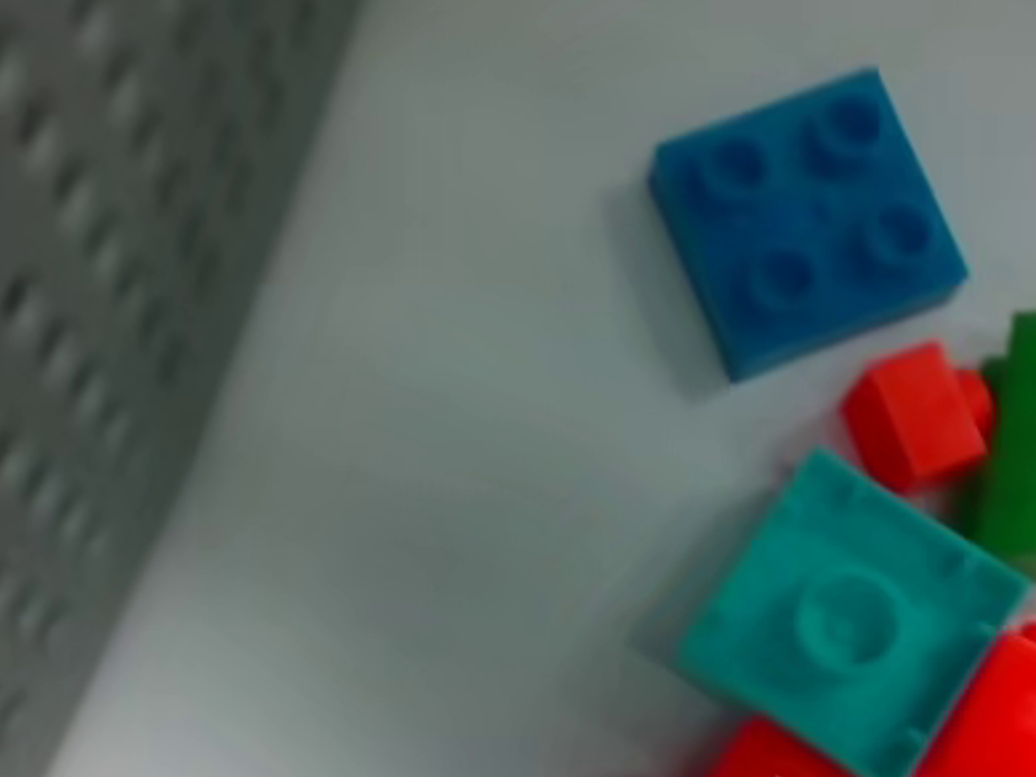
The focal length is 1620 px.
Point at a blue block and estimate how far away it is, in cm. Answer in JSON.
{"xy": [808, 224], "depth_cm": 20.2}
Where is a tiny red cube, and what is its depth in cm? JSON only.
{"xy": [920, 416], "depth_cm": 19.4}
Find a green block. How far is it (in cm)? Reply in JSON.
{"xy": [1032, 504], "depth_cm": 19.3}
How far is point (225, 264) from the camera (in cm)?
17.8
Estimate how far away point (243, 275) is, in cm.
18.8
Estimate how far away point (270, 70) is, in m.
0.171
